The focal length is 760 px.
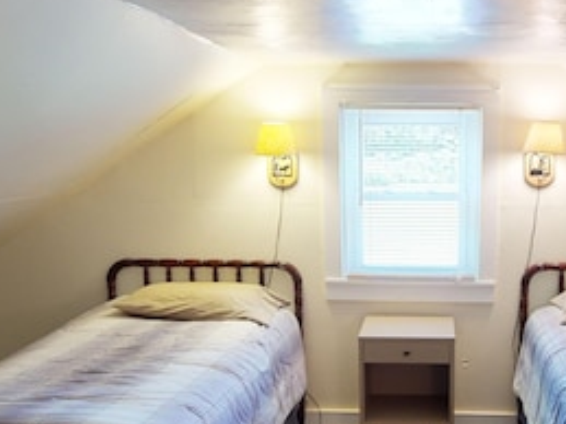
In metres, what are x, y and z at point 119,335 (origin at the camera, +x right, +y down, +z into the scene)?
(-0.69, 0.54, 3.44)

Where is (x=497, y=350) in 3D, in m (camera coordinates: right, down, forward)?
(1.15, 0.74, 3.91)

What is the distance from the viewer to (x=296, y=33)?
10.1 ft

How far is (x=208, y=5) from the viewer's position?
8.31 ft

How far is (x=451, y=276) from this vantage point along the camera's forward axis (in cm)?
392

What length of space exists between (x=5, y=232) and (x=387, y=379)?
209cm

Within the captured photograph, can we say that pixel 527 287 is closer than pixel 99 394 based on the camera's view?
No

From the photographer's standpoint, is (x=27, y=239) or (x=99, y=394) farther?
(x=27, y=239)

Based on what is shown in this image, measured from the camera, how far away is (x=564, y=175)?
379cm

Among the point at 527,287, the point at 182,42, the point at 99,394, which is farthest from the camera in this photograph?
the point at 527,287

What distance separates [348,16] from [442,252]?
1.75 metres

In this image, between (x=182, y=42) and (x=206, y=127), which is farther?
(x=206, y=127)

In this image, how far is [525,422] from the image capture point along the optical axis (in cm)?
366

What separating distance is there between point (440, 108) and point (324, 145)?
635 millimetres

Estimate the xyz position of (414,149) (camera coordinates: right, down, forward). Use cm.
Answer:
(71, -33, 404)

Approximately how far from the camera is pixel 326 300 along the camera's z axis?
13.4 feet

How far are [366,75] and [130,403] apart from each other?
2.16 m

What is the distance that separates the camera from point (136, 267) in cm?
429

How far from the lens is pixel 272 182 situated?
13.4 ft

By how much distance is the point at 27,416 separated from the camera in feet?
7.96

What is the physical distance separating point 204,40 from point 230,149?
952mm

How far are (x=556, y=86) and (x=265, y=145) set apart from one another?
151 centimetres

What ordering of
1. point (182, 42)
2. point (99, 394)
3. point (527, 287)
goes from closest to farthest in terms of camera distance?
1. point (99, 394)
2. point (182, 42)
3. point (527, 287)
